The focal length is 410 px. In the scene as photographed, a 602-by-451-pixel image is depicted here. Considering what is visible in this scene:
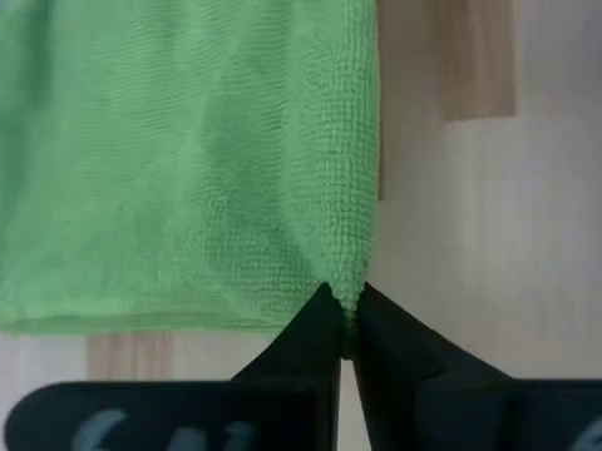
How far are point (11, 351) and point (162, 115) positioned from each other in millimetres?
141

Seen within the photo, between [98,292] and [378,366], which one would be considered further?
[98,292]

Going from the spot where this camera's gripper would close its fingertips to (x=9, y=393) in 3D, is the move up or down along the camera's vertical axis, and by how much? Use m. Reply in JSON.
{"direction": "down", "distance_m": 0.062}

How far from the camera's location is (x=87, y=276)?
16.7 centimetres

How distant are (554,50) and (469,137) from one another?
38 millimetres

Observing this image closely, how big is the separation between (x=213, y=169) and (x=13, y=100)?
12.0 centimetres

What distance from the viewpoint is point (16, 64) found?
0.629 feet

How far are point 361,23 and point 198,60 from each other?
0.231ft

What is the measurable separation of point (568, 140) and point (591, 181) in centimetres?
1.4

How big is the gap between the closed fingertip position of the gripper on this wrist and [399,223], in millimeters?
46

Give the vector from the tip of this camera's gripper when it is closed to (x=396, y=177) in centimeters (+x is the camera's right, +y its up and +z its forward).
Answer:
(2.3, 3.7, 3.5)

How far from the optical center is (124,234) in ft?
0.539

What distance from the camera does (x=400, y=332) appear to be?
7.4 cm

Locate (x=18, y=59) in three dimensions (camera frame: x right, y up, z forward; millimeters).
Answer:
(-134, 79, 192)

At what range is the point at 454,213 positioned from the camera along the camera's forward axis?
13.7cm

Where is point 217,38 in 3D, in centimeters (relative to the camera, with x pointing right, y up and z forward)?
(-3.3, 7.4, 16.0)

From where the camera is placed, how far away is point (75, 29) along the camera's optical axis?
0.616ft

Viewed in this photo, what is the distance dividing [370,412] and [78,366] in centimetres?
15.7

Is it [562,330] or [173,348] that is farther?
[173,348]

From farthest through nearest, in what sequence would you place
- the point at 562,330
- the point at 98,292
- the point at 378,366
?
the point at 98,292, the point at 562,330, the point at 378,366

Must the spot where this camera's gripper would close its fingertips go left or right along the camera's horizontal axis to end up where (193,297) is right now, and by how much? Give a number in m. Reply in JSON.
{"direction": "left", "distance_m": 0.050}

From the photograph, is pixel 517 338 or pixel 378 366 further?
pixel 517 338

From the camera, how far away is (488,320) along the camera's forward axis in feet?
0.428

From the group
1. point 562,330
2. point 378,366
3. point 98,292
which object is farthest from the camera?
point 98,292

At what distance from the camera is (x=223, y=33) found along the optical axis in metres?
0.159

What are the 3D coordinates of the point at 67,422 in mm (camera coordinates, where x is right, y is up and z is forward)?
(-21, -18, 36)

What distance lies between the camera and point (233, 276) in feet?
0.457
